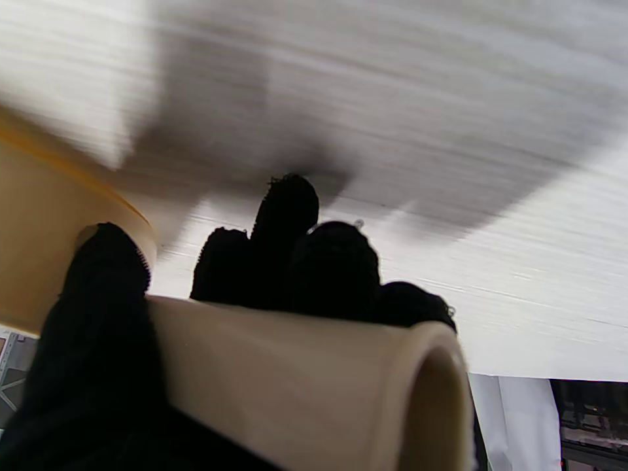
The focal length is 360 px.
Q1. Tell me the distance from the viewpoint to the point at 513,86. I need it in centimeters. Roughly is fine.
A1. I'd estimate 7 cm.

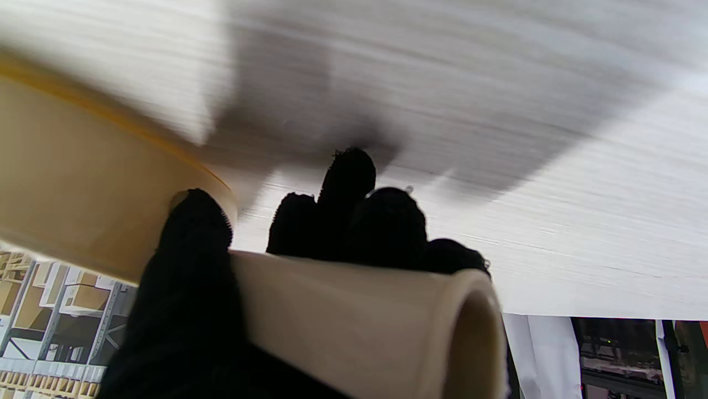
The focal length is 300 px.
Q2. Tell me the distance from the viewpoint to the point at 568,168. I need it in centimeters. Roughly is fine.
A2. I'd estimate 9 cm.

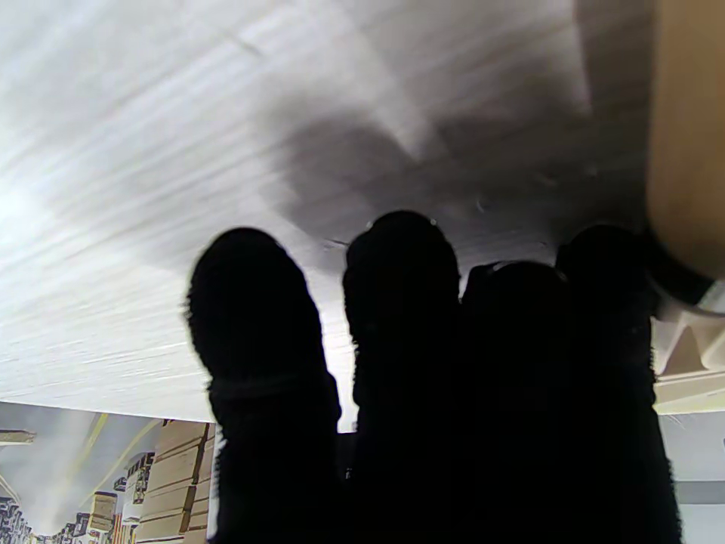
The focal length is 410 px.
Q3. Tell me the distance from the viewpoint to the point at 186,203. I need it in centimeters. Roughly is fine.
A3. I'd estimate 9 cm.

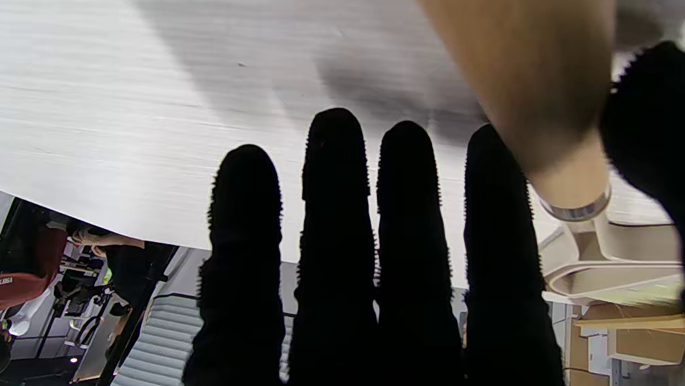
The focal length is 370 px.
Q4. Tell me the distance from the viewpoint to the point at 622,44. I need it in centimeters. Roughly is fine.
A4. I'd estimate 9 cm.

